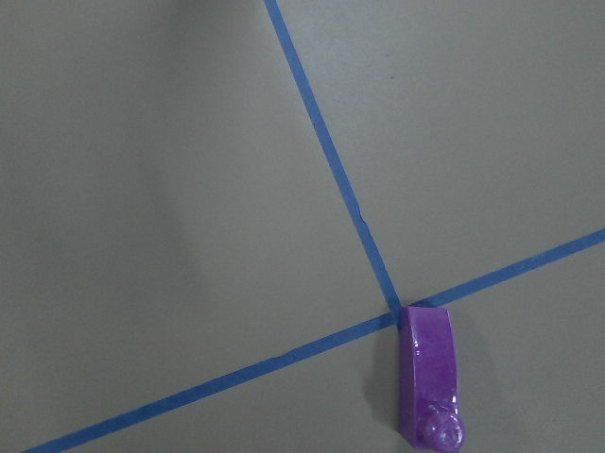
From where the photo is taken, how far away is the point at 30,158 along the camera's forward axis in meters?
0.349

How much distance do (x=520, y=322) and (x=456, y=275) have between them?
0.062m

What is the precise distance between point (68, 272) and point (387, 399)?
0.261 meters

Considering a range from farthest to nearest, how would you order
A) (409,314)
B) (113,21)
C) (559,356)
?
(113,21) > (559,356) > (409,314)

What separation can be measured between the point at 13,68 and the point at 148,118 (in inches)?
4.75

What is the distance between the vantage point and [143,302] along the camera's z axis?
33.5 cm

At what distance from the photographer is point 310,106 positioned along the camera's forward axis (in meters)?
0.365

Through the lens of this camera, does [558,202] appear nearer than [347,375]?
No

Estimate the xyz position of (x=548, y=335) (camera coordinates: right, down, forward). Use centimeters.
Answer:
(19.2, 8.3, 34.4)

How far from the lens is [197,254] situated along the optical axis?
34.3cm

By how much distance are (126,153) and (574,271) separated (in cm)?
37.2

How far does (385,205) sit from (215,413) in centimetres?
20.6

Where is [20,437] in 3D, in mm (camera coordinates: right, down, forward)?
(-205, 151, 316)

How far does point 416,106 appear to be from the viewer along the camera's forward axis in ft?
1.211

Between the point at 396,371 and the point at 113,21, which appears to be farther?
the point at 113,21

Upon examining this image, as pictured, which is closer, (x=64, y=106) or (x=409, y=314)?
(x=409, y=314)

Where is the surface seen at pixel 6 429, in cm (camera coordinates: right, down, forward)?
(-21.6, 14.6, 31.7)

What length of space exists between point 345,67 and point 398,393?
267 millimetres

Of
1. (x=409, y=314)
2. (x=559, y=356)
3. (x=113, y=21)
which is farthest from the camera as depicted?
(x=113, y=21)

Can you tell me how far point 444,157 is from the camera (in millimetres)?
363

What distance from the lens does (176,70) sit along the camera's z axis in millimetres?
366

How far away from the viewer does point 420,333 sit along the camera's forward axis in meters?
0.311

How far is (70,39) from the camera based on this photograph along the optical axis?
36.6 cm
